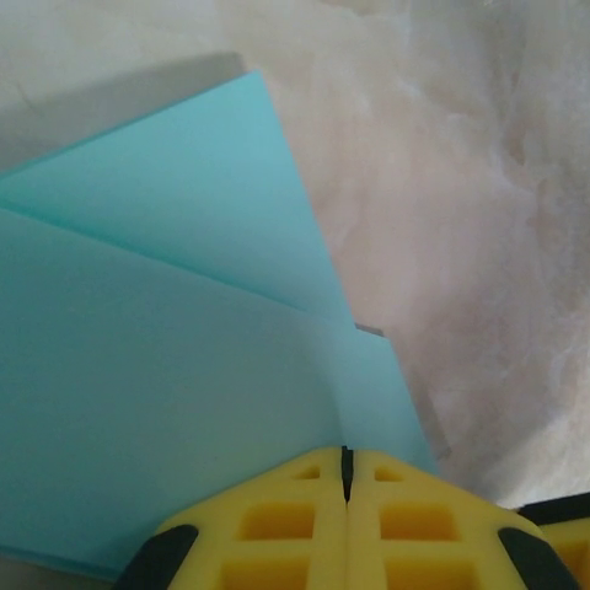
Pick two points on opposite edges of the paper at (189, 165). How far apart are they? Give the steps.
True span ≈ 2.6 cm
Edges: (157, 259), (216, 88)
Span in the image = √((216 − 157)² + (259 − 88)²) = 181 px
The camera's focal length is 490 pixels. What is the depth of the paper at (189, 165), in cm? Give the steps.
Depth = focal length × true span / span in the image = 490 × 2.6 / 181 = 7.0 cm
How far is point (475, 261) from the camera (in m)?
0.13
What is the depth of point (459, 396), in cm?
12.9
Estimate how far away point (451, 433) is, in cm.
12.8
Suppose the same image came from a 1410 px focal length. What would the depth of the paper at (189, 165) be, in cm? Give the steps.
Depth = focal length × true span / span in the image = 1410 × 2.6 / 181 = 20.3 cm
